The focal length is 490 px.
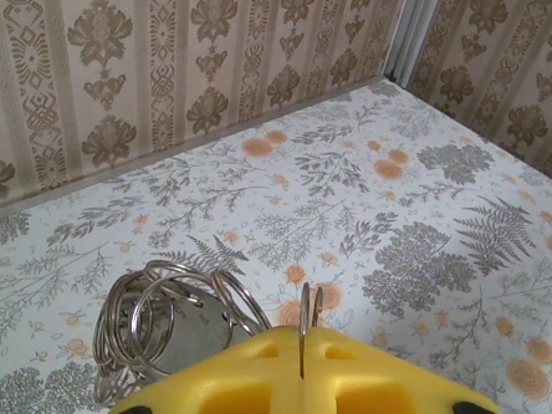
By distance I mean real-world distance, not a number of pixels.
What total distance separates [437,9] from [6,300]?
77.2cm

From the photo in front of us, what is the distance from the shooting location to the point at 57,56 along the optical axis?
1.552 feet

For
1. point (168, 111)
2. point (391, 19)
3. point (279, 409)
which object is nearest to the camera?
point (279, 409)

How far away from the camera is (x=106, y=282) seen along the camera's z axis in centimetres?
46.4

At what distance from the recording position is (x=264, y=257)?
1.687 feet

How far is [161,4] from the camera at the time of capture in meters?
0.51

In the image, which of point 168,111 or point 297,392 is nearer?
point 297,392

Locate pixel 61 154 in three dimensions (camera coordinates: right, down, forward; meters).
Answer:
(-0.240, -0.059, 0.547)

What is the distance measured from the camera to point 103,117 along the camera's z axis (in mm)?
555

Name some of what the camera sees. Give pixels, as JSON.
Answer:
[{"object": "keyring", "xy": [305, 307]}]

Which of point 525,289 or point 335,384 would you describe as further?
point 525,289

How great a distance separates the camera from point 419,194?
632mm

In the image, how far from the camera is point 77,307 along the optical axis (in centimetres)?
44.2

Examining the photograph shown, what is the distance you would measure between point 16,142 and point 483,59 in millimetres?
705

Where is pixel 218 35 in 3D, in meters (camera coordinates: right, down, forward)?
(-0.072, -0.213, 0.591)

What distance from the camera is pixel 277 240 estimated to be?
535mm

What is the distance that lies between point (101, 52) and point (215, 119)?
0.689 feet

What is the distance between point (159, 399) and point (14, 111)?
49.3 centimetres
